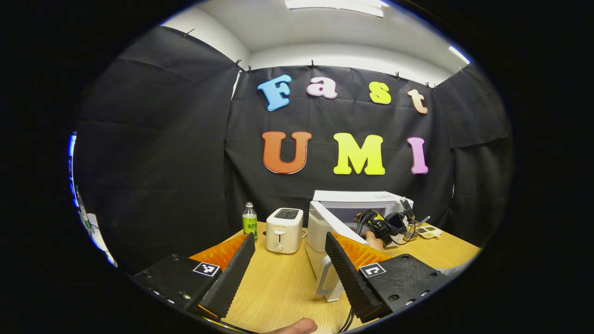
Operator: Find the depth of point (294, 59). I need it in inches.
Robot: 37.4 inches
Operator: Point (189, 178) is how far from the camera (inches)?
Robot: 24.7 inches
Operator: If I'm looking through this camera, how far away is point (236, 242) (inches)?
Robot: 4.5 inches
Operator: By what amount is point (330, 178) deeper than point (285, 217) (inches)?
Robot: 12.8 inches
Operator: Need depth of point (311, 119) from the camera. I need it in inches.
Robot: 34.5 inches
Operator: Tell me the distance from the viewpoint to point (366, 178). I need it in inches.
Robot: 31.8 inches
